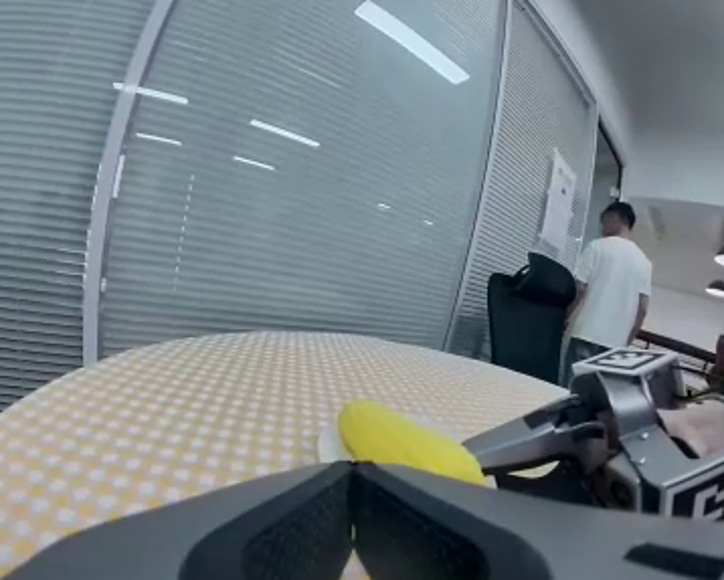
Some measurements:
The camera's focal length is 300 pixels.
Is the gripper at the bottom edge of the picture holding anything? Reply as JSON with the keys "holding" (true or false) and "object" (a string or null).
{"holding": false, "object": null}

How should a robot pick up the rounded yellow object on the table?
Close the jaws gently across its narrow middle and lift it straight up, so it doesn't roll or slip away.

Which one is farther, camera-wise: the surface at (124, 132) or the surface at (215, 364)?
The surface at (124, 132)

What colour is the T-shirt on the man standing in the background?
White

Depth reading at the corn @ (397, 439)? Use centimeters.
17.5 centimeters

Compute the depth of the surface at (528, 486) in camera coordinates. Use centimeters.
17.5 centimeters

